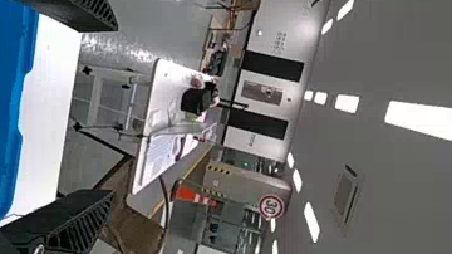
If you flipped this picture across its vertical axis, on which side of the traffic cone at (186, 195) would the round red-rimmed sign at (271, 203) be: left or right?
left
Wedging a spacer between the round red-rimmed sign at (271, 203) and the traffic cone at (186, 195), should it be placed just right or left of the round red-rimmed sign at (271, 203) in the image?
left
